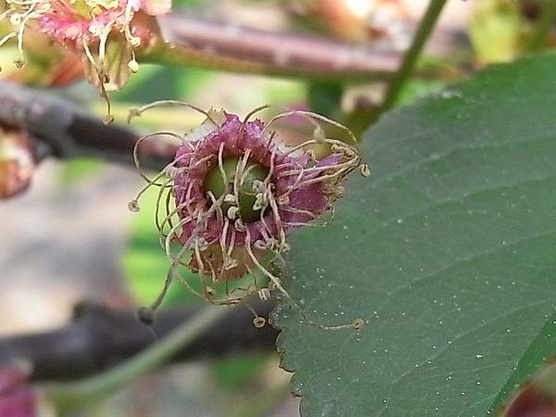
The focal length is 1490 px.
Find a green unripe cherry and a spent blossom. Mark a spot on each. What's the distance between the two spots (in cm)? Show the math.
Green unripe cherry: at (244, 188), depth ≈ 8.7 cm
Spent blossom: at (245, 198), depth ≈ 8.7 cm
Gap across the image ≈ 0.1 cm
Depth gap = 8.7 - 8.7 = 0.0 cm
Total distance = √(gap across the image² + depth gap²) = √(0.1² + 0.0²) = 0.1 cm
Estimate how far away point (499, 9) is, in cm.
12.7
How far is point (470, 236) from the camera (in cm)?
8.7
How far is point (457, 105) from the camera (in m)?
0.094
